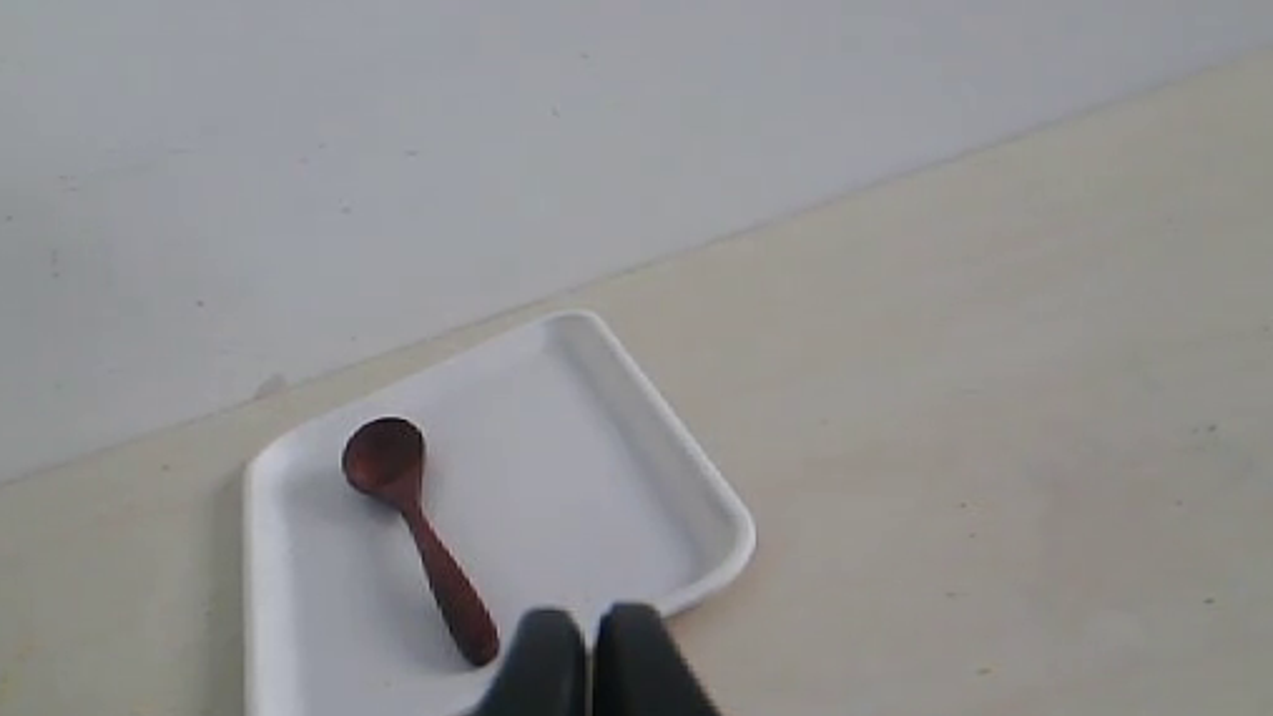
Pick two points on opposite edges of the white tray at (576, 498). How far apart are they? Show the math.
True span ≈ 19.6 cm
Opposite edges: (246, 636), (682, 426)
Span in the image = sqrt((682 - 246)^2 + (636 - 426)^2) = 484 px
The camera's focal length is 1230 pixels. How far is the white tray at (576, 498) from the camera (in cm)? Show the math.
Distance from the camera = focal length * true span / span in the image = 1230 * 19.6 / 484 = 49.8 cm
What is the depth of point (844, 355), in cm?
54.4
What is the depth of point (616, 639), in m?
0.107
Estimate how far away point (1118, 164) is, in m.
0.608
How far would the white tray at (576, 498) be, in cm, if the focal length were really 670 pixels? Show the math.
Distance from the camera = focal length * true span / span in the image = 670 * 19.6 / 484 = 27.1 cm
